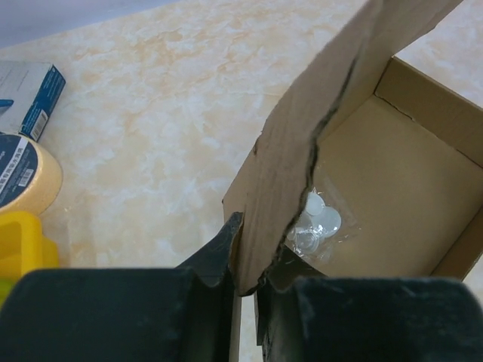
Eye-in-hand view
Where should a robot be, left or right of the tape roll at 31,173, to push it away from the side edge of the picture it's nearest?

left

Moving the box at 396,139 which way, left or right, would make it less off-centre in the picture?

left

